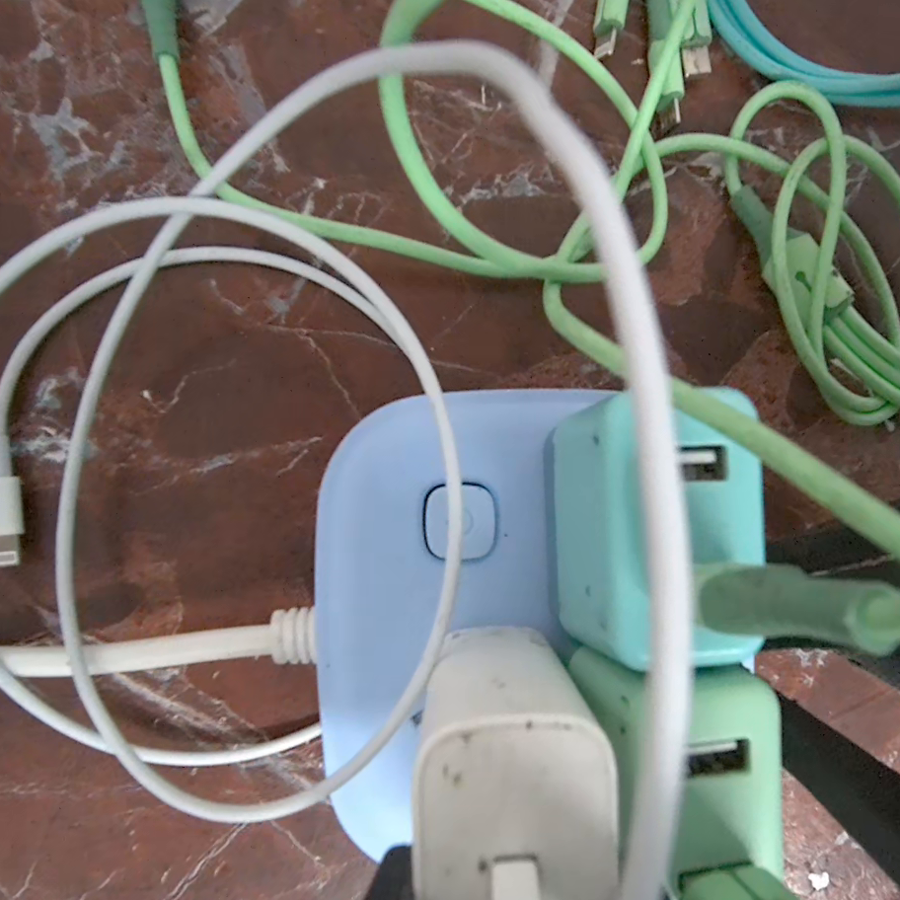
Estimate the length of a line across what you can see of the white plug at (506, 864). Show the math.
True span ≈ 2.3 cm
Edge pixels: (412, 864), (617, 864)
Span in pixels = 617 - 412 = 205 px
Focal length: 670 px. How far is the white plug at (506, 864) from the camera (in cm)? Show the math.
Depth = focal length * true span / span in pixels = 670 * 2.3 / 205 = 7.5 cm
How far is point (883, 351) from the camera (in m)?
0.178
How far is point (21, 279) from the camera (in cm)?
15.6
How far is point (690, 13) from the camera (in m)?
0.175
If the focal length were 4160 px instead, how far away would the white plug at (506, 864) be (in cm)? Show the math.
Depth = focal length * true span / span in pixels = 4160 * 2.3 / 205 = 46.7 cm
